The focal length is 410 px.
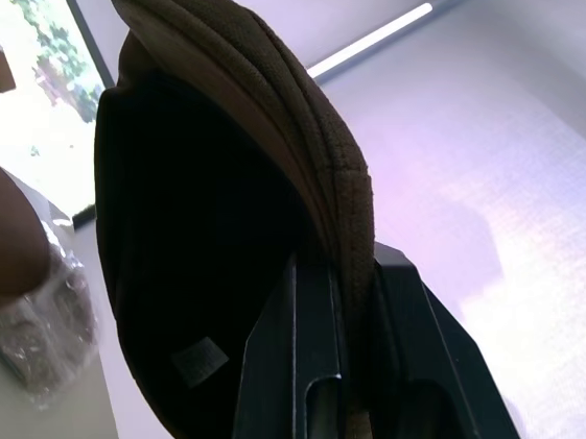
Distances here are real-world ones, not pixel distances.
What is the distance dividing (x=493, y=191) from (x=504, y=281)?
0.583ft

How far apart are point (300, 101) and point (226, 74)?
1.8 cm

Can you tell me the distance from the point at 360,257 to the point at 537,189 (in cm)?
82.6

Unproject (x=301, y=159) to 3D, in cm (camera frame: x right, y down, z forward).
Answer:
(0.1, -1.1, 7.4)

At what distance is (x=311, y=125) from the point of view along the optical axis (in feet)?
0.238

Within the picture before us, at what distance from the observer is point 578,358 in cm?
62.1

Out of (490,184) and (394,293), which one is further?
(490,184)

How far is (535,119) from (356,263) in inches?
36.08

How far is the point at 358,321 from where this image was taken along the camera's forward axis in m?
0.072

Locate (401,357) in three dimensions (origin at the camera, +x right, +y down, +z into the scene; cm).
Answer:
(1.6, 2.1, 6.2)

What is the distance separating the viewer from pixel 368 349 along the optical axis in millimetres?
72

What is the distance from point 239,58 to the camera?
7.9 centimetres

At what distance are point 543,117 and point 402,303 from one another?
36.28 inches

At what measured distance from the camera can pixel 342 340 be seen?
63 mm

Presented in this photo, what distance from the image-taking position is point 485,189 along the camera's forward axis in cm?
79.9

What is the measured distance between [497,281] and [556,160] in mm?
263

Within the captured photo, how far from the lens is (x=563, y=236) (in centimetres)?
71.5

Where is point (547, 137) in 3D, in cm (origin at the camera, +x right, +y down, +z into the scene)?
(49.0, -15.9, 80.6)

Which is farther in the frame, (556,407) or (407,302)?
(556,407)

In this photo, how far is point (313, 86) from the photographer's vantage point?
7.7cm

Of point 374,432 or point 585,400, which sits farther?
point 585,400
